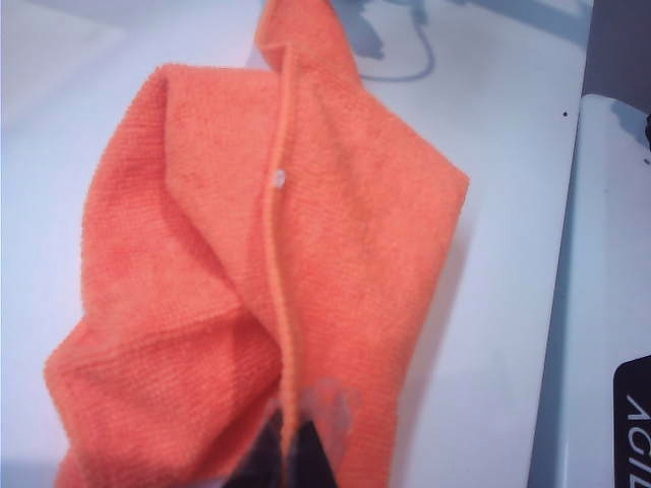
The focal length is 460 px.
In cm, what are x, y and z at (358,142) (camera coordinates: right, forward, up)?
(0.9, 16.6, 3.7)

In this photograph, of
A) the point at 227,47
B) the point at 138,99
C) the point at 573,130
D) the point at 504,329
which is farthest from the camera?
the point at 573,130

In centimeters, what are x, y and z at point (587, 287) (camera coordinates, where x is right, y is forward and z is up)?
(14.0, 25.6, -2.3)

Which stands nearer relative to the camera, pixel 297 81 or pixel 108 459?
pixel 108 459

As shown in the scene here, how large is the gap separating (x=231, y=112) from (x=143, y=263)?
0.056m

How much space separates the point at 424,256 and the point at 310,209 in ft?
0.156

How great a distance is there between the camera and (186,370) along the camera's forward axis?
134 millimetres

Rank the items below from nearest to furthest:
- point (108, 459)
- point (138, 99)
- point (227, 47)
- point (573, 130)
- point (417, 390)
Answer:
1. point (108, 459)
2. point (138, 99)
3. point (417, 390)
4. point (227, 47)
5. point (573, 130)

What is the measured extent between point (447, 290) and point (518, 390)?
5.2 centimetres

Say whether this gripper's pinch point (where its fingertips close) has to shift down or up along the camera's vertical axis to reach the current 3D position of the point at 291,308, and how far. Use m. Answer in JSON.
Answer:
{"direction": "up", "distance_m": 0.020}

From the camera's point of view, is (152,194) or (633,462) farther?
(633,462)

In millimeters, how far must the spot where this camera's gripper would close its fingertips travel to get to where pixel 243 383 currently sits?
50

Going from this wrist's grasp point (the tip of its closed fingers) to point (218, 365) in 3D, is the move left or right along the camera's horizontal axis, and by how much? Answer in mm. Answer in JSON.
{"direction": "left", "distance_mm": 25}

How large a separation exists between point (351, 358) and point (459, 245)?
0.397ft

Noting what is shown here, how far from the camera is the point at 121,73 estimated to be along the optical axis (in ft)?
0.751

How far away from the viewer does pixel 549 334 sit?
23.0 cm

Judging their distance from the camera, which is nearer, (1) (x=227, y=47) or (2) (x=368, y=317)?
(2) (x=368, y=317)

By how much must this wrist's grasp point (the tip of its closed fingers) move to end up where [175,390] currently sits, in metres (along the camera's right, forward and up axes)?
(-0.036, 0.036, -0.003)

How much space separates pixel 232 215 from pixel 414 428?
107mm

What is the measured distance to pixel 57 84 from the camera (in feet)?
0.699

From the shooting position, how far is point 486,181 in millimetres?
270

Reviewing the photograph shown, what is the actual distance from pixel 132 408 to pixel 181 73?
102mm

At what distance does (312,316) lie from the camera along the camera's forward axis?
136 mm

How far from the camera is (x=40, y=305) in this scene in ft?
0.525

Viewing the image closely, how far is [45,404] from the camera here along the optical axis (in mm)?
146

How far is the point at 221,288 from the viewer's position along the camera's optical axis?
0.145 meters

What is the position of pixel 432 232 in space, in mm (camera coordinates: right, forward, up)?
(37, 173, 5)
